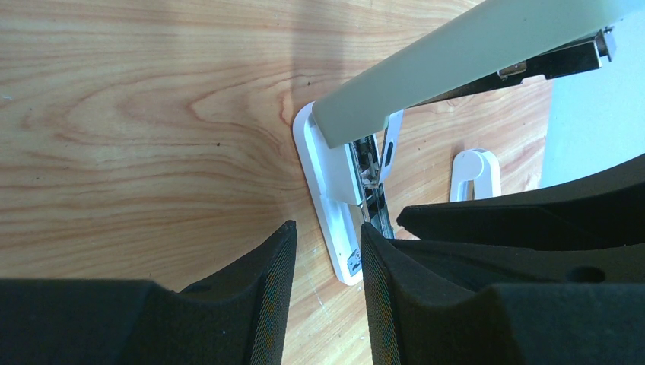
does the gripper need to shift left to line up with the stapler @ (516, 39)
No.

